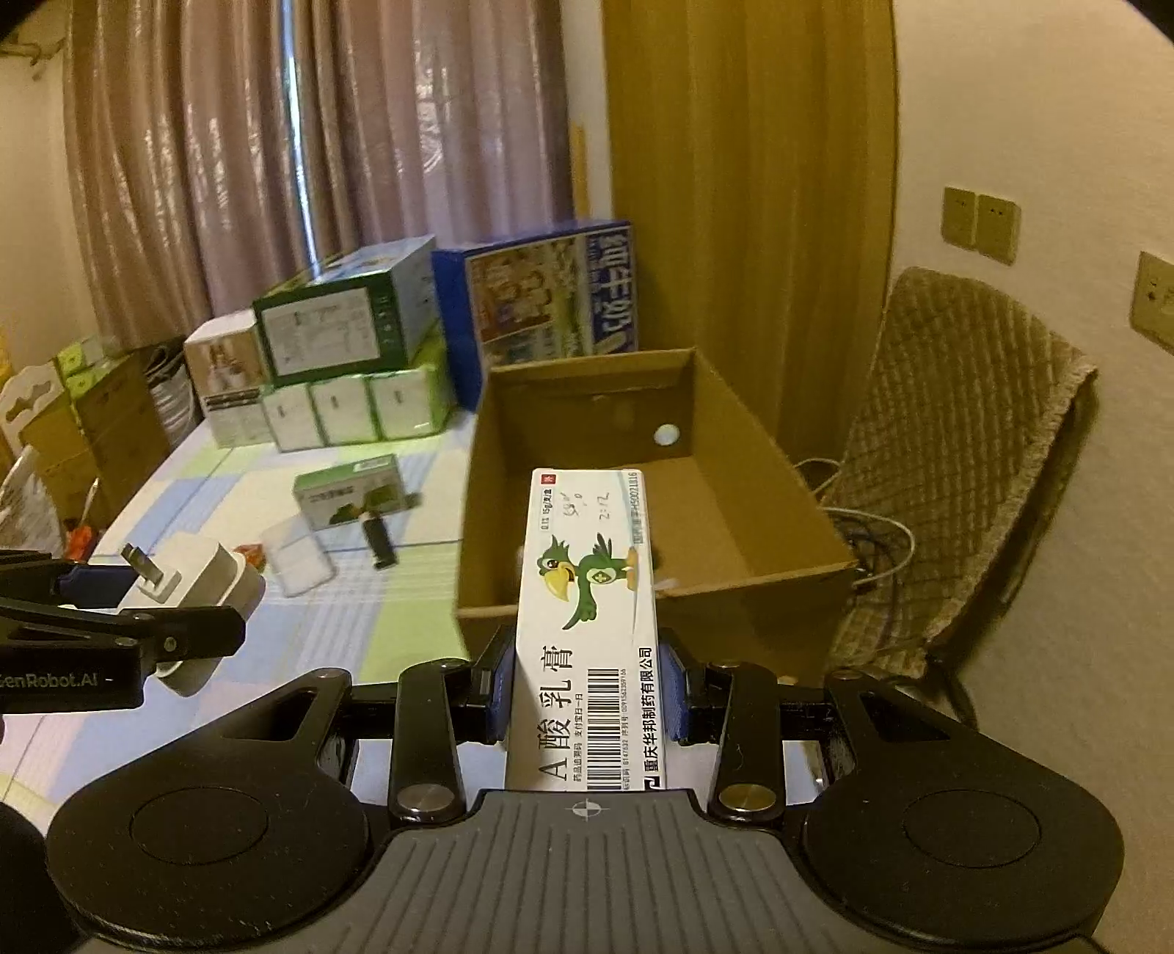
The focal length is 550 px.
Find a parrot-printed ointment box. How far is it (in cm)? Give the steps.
Position in the image: (588, 624)
Endpoints: (516, 629), (655, 630)
Size in pixels = √((655 - 516)² + (630 - 629)²) = 139 px
Physical size ≈ 3.5 cm
Depth = focal length · physical size / size in pixels = 550 · 3.5 / 139 = 13.8 cm
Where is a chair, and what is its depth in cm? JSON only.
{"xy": [954, 456], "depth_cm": 64.9}
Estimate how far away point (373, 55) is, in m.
1.116
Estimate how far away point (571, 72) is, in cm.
115.7
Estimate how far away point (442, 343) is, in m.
0.733
